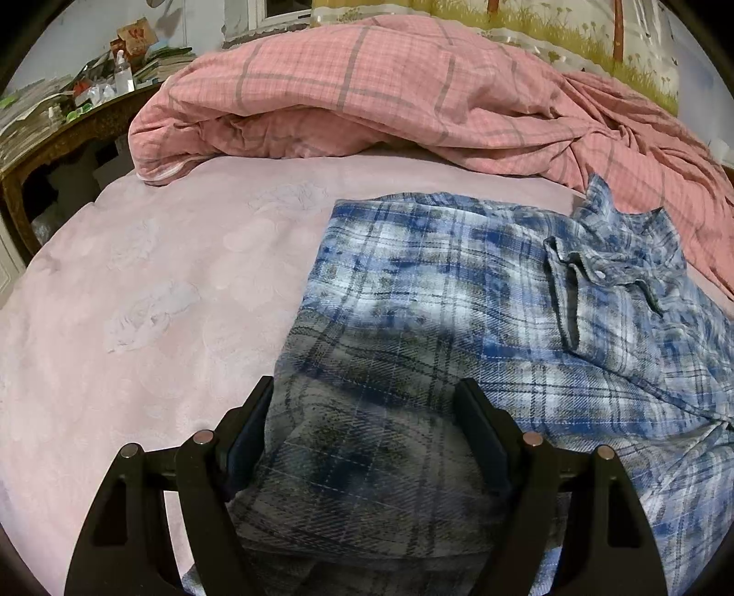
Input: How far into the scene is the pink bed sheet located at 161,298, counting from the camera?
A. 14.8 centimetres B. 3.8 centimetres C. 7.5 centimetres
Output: A.
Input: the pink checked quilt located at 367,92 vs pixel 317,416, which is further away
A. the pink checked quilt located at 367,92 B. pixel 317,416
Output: A.
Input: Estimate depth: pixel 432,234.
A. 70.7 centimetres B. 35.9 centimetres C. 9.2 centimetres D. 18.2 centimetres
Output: D.
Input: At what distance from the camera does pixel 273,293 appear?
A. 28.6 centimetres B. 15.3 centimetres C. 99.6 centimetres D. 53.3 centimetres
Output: B.
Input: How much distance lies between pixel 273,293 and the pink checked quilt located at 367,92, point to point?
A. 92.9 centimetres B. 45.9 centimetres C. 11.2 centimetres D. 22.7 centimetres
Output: D.
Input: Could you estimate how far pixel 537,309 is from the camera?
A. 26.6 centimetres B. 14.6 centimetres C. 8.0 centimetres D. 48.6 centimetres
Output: B.
